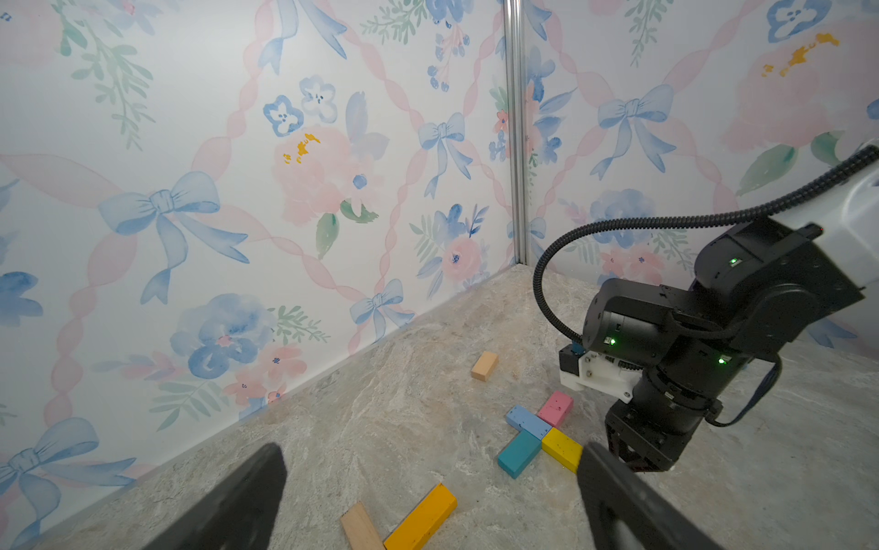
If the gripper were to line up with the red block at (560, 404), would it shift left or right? Right.
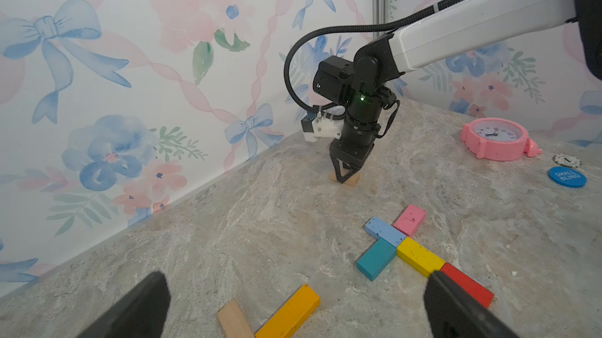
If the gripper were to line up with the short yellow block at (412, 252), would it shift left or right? Right.
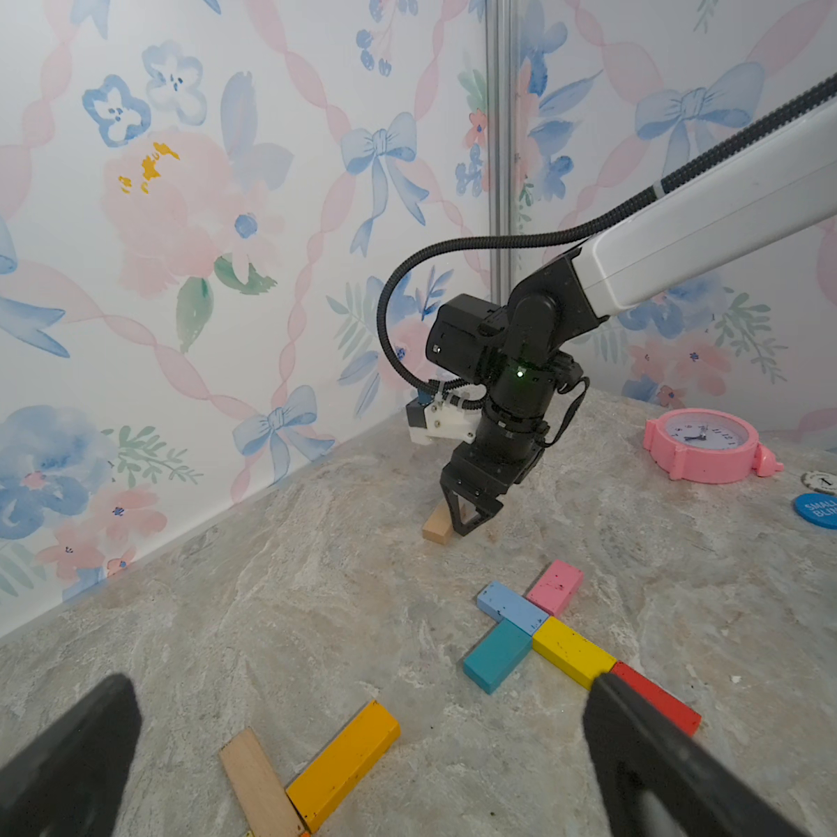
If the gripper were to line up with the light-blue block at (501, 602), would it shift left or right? Right.
